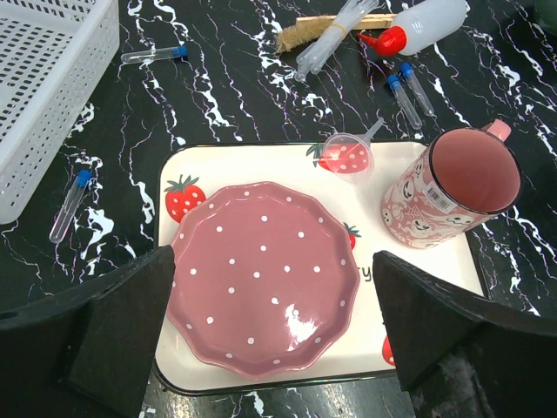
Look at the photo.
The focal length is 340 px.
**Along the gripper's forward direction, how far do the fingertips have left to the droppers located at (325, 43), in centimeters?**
38.4

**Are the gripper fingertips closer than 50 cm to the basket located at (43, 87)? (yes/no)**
yes

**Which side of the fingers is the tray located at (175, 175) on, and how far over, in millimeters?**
left 119

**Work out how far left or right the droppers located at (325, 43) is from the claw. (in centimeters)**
right 6.1

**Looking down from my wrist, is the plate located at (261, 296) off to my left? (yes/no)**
yes

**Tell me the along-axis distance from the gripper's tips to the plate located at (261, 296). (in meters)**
0.075

